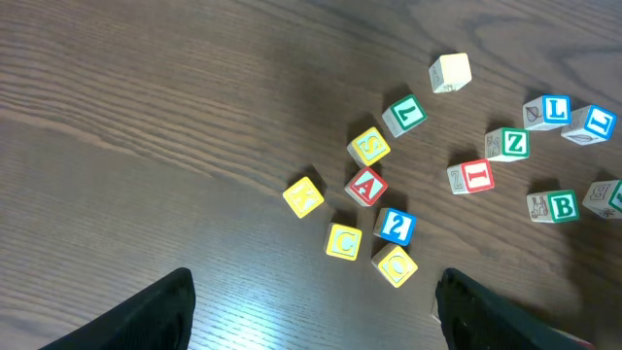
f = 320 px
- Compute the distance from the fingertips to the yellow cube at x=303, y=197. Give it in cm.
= 21.1
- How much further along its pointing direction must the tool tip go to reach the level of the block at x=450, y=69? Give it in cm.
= 27.1
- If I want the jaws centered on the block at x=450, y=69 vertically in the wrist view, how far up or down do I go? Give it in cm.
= up: 2.7
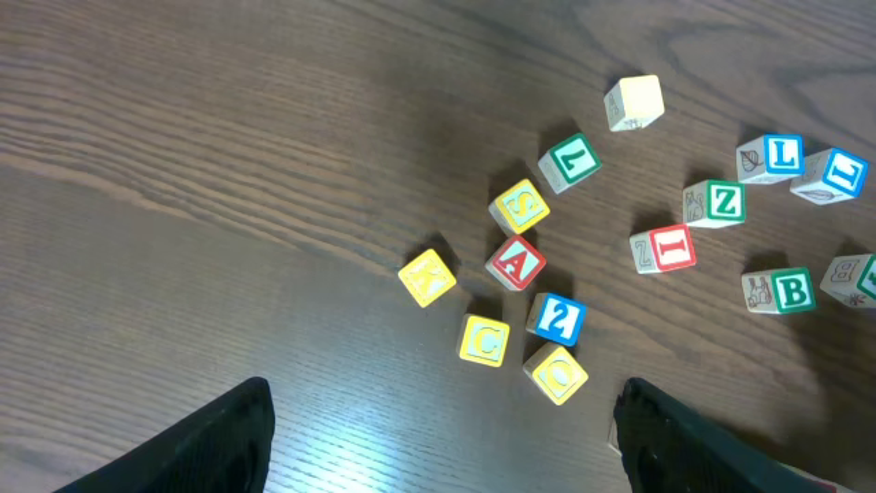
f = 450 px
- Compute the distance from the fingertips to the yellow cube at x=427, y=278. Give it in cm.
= 21.1
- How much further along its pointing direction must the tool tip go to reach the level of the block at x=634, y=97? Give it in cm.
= 27.1
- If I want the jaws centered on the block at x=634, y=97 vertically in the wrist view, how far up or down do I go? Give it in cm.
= up: 2.7
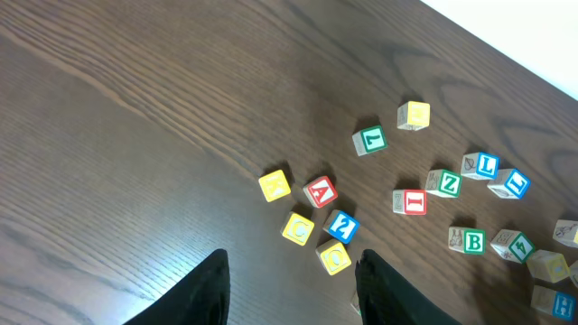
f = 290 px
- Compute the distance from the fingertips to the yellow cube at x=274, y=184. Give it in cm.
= 25.3
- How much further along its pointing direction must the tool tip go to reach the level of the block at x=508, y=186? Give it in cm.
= 26.3
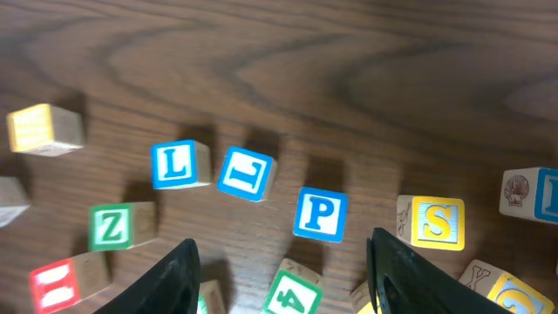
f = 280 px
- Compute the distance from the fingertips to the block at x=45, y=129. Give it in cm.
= 20.6
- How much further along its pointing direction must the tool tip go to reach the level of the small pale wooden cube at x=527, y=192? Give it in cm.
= 7.3
